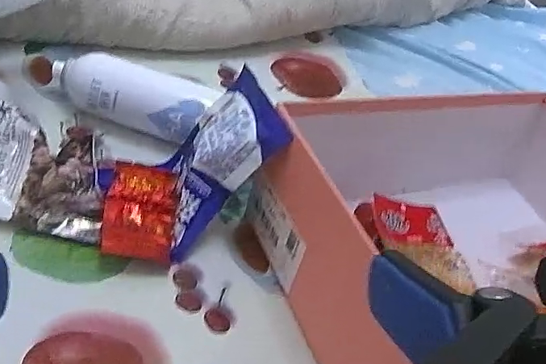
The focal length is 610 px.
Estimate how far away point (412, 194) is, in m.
0.561
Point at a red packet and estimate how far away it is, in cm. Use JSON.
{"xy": [139, 211], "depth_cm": 47.4}
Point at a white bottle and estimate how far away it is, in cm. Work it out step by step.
Position in the image: (127, 94)
Endpoints: (111, 120), (130, 62)
Size in the image = sqrt((130 - 111)**2 + (120 - 62)**2) = 61 px
True size ~ 5.5 cm
Distance = focal length * true size / size in the image = 610 * 5.5 / 61 = 55.0 cm
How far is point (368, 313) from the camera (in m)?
0.338
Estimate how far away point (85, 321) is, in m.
0.397
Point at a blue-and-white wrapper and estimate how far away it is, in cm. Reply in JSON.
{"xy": [232, 143], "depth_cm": 44.9}
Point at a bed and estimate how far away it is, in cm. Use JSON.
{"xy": [474, 62], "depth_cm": 77.8}
